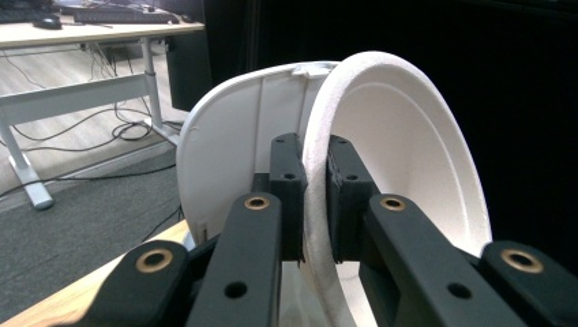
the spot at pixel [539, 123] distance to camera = 81.6 centimeters
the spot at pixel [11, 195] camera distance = 139.2 centimeters
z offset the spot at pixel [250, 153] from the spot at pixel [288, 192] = 10.5 centimeters
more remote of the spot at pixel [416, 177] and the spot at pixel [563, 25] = The spot at pixel [563, 25]
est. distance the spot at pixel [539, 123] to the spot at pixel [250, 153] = 96.2 centimeters
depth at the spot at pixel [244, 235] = 6.4 centimeters
